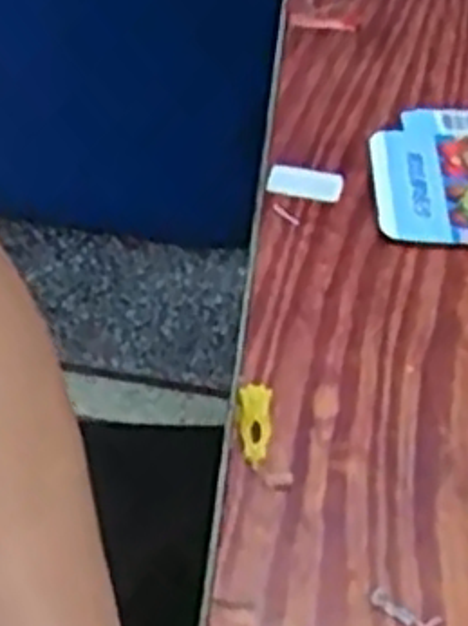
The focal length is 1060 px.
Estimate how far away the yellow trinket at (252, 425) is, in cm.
39.1
